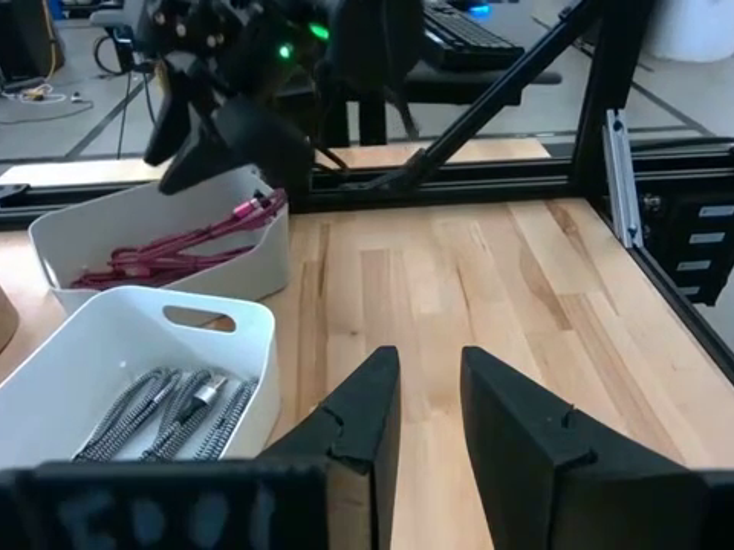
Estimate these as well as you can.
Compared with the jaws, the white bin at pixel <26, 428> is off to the left.
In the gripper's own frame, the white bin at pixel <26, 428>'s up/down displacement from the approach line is 5.1 inches down.
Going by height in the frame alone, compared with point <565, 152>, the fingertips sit lower.
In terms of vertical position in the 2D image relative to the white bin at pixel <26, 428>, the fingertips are further up.
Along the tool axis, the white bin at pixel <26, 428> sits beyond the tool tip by 5.9 inches.
